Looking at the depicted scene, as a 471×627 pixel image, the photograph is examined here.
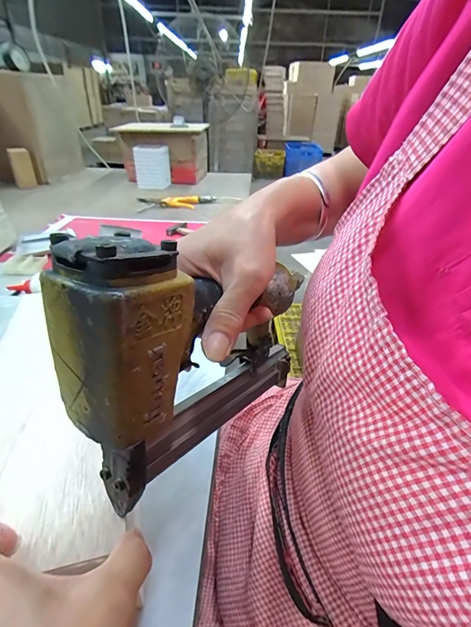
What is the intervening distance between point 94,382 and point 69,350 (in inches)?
0.77

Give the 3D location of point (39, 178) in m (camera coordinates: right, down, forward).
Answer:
(-0.778, -0.537, 1.371)

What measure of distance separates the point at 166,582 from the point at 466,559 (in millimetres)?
236

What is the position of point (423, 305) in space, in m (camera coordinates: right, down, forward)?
(0.089, -0.004, 0.162)

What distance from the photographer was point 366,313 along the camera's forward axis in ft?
0.536

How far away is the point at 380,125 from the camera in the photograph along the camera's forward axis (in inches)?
9.84

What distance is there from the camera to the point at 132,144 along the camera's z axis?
128.4cm

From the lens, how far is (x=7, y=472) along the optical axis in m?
0.242

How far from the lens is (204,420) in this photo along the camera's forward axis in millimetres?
259

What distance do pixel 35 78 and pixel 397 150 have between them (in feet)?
5.102

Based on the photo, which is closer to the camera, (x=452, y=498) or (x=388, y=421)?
(x=452, y=498)

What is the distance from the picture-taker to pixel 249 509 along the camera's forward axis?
13.91 inches

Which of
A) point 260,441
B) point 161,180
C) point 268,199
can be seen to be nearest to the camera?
point 268,199

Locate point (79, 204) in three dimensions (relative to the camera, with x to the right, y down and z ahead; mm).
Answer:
(-565, -394, 1245)

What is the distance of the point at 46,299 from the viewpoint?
166mm

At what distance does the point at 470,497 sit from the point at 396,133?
7.77 inches

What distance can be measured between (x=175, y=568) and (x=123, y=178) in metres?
1.595

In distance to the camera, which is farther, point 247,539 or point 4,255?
point 4,255

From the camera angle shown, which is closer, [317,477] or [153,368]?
[153,368]

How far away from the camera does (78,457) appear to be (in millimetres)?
255

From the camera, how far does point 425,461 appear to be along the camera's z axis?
0.440ft

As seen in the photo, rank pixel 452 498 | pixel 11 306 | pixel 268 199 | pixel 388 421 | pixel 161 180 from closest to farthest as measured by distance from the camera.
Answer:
1. pixel 452 498
2. pixel 388 421
3. pixel 268 199
4. pixel 11 306
5. pixel 161 180

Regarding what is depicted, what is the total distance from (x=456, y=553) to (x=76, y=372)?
169 mm
